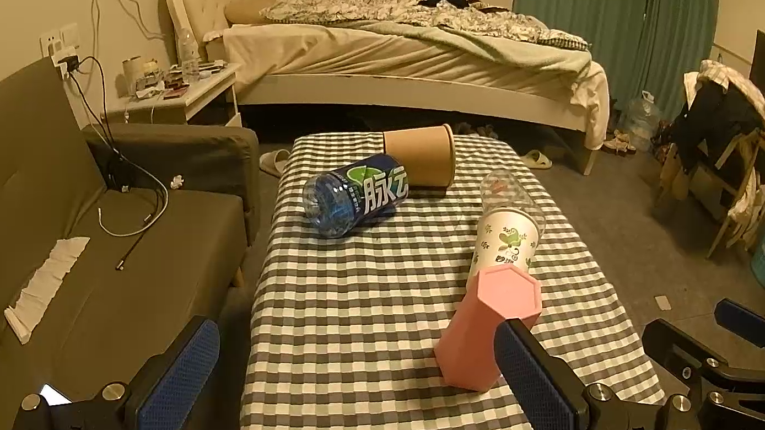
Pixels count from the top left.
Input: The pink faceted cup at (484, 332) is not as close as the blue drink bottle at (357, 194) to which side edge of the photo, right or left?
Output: left
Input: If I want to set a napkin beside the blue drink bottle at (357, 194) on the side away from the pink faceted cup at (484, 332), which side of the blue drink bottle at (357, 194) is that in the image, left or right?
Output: left
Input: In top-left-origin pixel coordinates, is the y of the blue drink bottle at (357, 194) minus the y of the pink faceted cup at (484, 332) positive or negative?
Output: negative
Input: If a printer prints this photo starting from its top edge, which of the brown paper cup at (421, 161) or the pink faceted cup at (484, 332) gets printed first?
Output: the brown paper cup
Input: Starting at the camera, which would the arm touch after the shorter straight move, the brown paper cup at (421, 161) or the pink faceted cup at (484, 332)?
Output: the pink faceted cup
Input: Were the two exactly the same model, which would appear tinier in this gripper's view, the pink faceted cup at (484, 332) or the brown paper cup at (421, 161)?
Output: the brown paper cup
